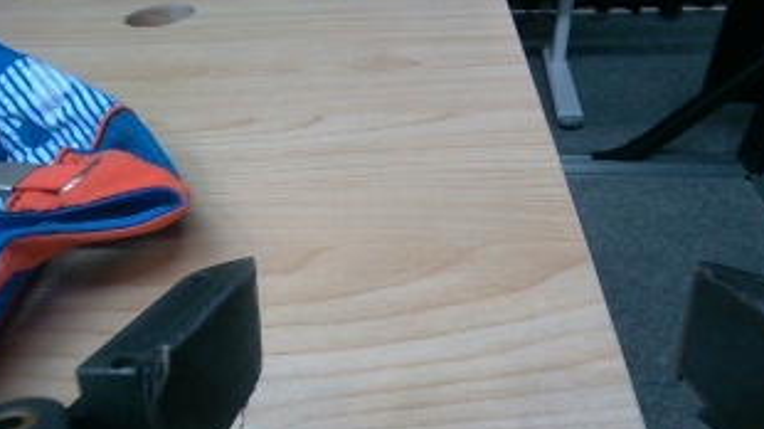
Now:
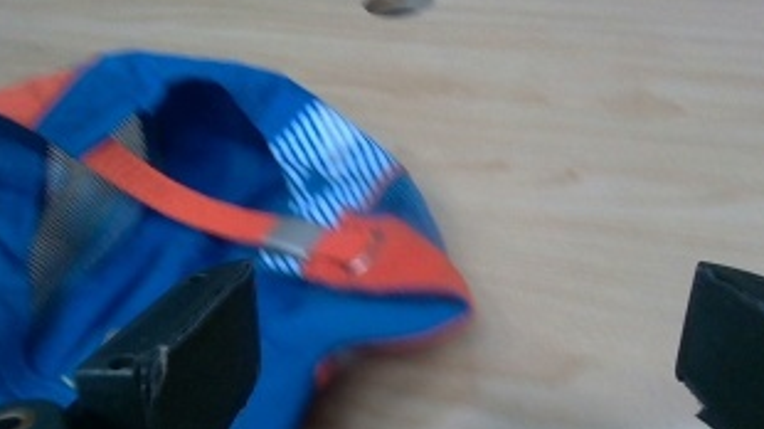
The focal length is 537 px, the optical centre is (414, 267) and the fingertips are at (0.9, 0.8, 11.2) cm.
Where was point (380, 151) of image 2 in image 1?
[100, 94]
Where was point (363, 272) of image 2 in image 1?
[72, 189]
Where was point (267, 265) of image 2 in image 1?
out of view
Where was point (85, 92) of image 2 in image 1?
out of view
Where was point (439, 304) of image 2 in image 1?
[157, 204]
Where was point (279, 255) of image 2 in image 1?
out of view
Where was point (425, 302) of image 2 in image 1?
[140, 204]
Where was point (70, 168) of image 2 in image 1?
out of view
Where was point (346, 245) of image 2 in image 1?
[58, 175]
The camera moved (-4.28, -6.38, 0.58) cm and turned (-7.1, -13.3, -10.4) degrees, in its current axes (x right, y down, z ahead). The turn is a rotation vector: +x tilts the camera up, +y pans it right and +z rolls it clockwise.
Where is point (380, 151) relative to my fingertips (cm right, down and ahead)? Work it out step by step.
Same point in image 1: (100, 94)
Lens distortion: small
Corrected for the turn = (100, 94) rotated by (7.1, 13.3, 10.4) degrees = (277, -4)
Parallax in y = -4 - 151 = -155 px
Pixels from centre = -4 - 267 = -271 px
Depth = (focal length * move down - pixels from centre * move ahead) / parallax = (537 * (-6.38) - (-271) * 0.58) / (-155) = (-3426.06 - (-157.18)) / (-155) = -3268.88 / (-155) = 21.1 cm
Right of the camera = (x - centre x) * depth / focal length = (380 - 414) * 21.1 / 537 = -1.3 cm
Down from the camera = (y - centre y) * depth / focal length = (151 - 267) * 21.1 / 537 = -4.6 cm
From the fingertips = (right, down, depth) - fingertips = (-1.3, -4.6, 21.1) - (0.9, 0.8, 11.2) = (-2.2, -5.4, 9.9) cm
Between the fingers? no
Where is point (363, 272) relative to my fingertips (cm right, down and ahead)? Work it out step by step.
Same point in image 1: (72, 189)
Lens distortion: small
Corrected for the turn = (72, 189) rotated by (7.1, 13.3, 10.4) degrees = (242, 86)
Parallax in y = 86 - 272 = -186 px
Pixels from centre = 86 - 267 = -181 px
Depth = (focal length * move down - pixels from centre * move ahead) / parallax = (537 * (-6.38) - (-181) * 0.58) / (-186) = (-3426.06 - (-104.98)) / (-186) = -3321.08 / (-186) = 17.9 cm
Right of the camera = (x - centre x) * depth / focal length = (363 - 414) * 17.9 / 537 = -1.7 cm
Down from the camera = (y - centre y) * depth / focal length = (272 - 267) * 17.9 / 537 = 0.2 cm
From the fingertips = (right, down, depth) - fingertips = (-1.7, 0.2, 17.9) - (0.9, 0.8, 11.2) = (-2.6, -0.6, 6.7) cm
Between the fingers? no
